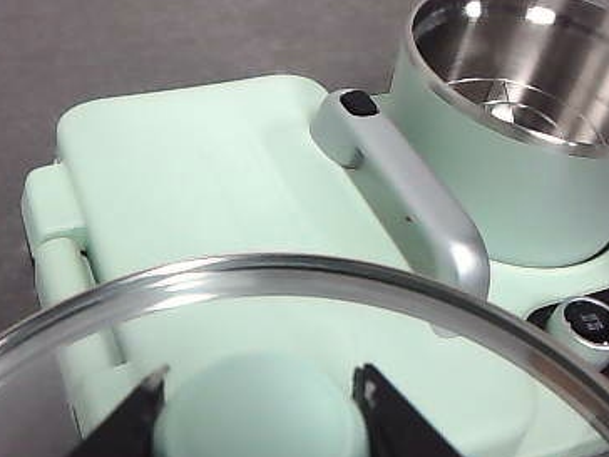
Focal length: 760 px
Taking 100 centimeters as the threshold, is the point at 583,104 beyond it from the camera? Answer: No.
